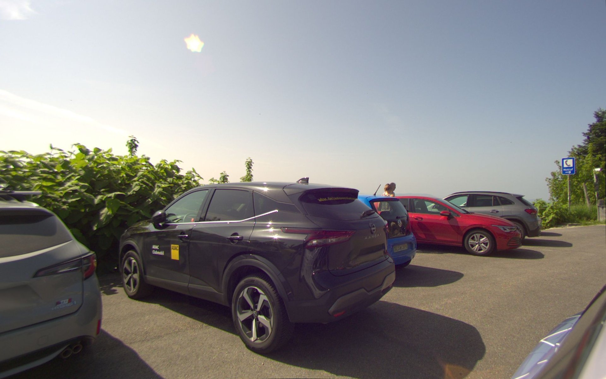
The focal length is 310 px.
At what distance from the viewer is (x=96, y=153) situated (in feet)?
20.8

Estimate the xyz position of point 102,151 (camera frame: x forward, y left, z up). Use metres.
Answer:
(7.05, 4.43, 0.74)

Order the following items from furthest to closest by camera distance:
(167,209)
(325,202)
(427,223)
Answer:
(427,223) → (167,209) → (325,202)

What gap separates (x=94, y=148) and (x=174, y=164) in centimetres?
184

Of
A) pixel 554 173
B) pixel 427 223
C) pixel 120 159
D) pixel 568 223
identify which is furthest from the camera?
pixel 554 173

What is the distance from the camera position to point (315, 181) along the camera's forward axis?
147 inches

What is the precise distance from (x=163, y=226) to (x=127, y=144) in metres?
9.20

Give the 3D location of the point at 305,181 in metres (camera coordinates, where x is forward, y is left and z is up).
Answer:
(3.67, -0.07, 0.05)

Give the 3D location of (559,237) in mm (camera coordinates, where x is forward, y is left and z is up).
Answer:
(10746, -8948, -1691)

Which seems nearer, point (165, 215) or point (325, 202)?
point (325, 202)

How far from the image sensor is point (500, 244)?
7271mm

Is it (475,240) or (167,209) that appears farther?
(475,240)

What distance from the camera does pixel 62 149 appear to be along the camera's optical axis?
6950mm

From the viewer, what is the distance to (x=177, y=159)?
7.68m

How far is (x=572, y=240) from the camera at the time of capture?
980 cm

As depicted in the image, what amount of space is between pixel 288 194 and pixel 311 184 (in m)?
0.40

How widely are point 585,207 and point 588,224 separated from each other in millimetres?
3638

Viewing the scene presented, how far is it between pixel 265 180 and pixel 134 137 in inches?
402

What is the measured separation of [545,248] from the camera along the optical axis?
853 centimetres

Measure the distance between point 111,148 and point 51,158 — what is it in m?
1.32

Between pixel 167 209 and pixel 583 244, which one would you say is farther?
pixel 583 244

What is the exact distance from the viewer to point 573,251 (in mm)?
7897

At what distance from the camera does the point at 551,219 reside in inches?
636
